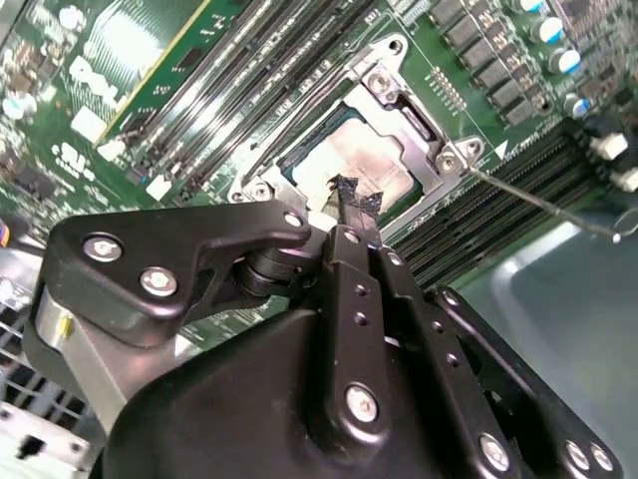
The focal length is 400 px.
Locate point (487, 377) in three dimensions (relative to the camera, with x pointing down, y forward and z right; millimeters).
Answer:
(37, 103, 45)

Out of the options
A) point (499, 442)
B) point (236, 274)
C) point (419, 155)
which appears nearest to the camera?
point (499, 442)

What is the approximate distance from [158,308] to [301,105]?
120mm

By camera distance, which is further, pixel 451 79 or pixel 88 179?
pixel 88 179

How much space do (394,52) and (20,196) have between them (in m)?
0.185

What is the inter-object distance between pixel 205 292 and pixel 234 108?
0.095 metres

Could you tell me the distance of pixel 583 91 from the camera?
159mm

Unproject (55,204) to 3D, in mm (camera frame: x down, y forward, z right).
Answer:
(-16, 191, -128)

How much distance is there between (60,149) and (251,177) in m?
0.087

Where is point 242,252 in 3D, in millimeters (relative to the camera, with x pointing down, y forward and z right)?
(4, 99, -19)

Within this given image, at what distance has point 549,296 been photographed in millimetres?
177

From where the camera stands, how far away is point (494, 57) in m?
0.150

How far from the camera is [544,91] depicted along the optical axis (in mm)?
161

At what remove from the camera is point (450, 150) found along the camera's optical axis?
0.170m

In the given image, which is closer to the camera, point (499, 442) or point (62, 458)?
point (499, 442)

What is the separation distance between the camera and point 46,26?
0.494 feet

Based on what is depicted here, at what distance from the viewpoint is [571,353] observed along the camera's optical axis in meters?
0.154

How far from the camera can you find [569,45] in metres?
0.152

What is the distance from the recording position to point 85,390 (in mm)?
69

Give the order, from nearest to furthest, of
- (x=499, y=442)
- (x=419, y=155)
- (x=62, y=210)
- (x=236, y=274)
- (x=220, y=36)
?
(x=499, y=442) → (x=236, y=274) → (x=220, y=36) → (x=419, y=155) → (x=62, y=210)

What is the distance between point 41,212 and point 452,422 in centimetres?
20.8

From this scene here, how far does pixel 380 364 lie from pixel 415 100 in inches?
4.73

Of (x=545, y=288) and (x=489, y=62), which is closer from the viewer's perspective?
(x=489, y=62)
